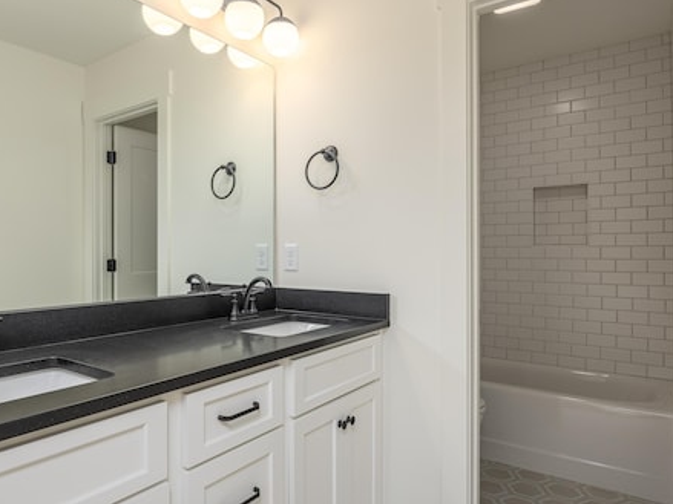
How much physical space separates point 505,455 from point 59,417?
2617mm

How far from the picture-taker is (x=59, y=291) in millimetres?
1456

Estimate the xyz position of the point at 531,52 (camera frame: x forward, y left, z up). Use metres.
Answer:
(3.37, -1.29, 1.34)

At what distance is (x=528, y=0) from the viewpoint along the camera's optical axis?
1.77 meters

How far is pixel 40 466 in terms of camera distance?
82 cm

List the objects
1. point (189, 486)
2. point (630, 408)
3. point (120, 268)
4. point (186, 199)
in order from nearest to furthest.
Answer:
point (189, 486) < point (120, 268) < point (186, 199) < point (630, 408)

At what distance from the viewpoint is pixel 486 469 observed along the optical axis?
9.14 feet

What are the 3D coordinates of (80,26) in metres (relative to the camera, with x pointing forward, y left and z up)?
(1.52, 0.86, 0.75)

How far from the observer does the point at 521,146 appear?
11.9 feet

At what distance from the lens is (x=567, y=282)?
351cm

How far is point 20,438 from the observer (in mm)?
787

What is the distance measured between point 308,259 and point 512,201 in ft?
6.91

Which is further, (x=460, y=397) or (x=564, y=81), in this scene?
(x=564, y=81)

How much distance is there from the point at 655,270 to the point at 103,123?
3.25 metres

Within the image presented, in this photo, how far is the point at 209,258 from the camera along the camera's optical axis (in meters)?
2.07

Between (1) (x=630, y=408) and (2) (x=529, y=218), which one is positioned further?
(2) (x=529, y=218)

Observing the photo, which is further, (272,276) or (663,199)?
(663,199)

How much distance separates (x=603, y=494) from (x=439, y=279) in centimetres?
158

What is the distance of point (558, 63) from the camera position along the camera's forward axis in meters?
3.47

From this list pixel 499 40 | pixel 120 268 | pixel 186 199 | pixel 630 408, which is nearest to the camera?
pixel 120 268

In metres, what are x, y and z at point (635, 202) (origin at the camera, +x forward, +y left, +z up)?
(3.26, -1.87, 0.31)

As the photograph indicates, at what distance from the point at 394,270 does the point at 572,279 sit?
80.7 inches

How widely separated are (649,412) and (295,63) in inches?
94.2
